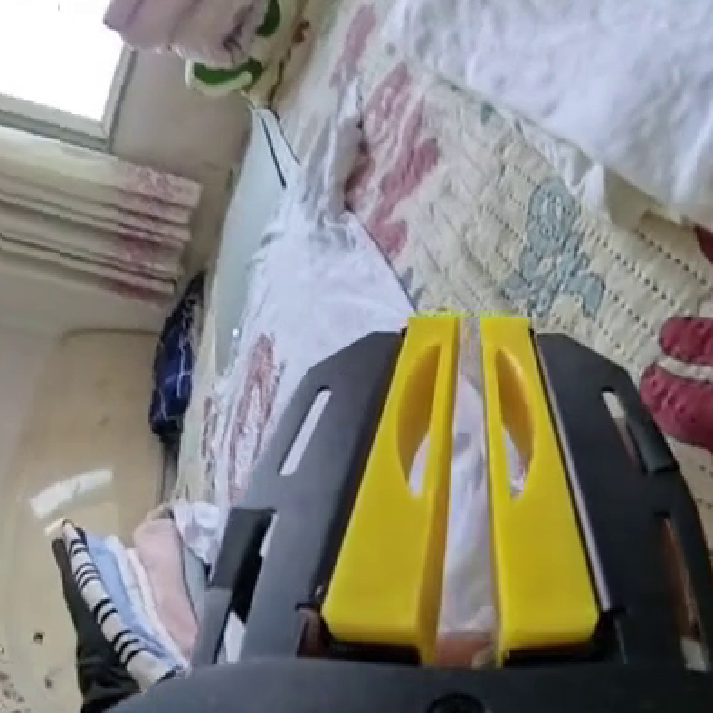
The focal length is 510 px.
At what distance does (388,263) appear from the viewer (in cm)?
49.6

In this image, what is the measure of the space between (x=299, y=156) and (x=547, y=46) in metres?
0.75

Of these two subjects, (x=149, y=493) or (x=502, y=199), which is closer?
(x=502, y=199)

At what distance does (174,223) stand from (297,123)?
154.5 cm

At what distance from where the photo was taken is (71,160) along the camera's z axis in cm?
212.9

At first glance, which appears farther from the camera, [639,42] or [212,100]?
[212,100]

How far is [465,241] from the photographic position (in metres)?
0.35

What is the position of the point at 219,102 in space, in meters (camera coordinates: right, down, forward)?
(-0.678, -1.164, 2.218)

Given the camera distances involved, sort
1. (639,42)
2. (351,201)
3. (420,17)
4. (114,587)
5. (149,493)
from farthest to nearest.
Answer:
1. (149,493)
2. (114,587)
3. (351,201)
4. (420,17)
5. (639,42)

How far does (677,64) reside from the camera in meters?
0.16

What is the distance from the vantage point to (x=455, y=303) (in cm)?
35.5

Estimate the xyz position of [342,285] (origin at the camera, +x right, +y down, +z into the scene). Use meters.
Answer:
(-0.016, -0.077, 0.559)

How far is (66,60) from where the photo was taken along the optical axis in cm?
220.8

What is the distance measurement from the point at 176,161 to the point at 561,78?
2452 mm

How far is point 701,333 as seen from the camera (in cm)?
18.8

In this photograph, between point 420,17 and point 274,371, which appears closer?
point 420,17

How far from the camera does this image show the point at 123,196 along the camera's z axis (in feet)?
7.36

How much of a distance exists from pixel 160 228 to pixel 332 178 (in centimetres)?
201.6

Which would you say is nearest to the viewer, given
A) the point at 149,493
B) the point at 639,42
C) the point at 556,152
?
the point at 639,42

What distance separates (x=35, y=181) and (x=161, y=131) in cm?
64.9

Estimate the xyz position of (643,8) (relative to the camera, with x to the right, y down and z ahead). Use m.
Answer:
(0.134, -0.173, 0.189)

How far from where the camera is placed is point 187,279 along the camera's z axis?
265.8cm

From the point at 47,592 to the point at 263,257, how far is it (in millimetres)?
1589
